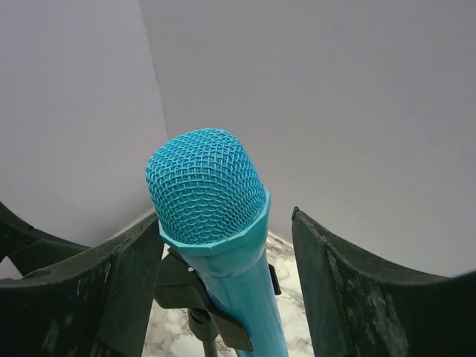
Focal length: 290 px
From the jaws, how far left or right is the microphone at <212, 201>?
Left: 0.4 cm

